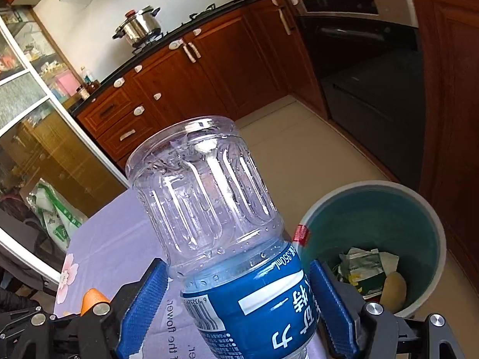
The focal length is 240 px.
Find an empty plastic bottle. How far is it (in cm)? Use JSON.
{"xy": [226, 246], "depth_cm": 9.2}
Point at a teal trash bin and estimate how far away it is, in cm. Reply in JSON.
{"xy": [377, 198], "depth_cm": 35.2}
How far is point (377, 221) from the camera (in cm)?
39.1
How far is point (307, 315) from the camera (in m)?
0.096
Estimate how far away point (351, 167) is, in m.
0.930
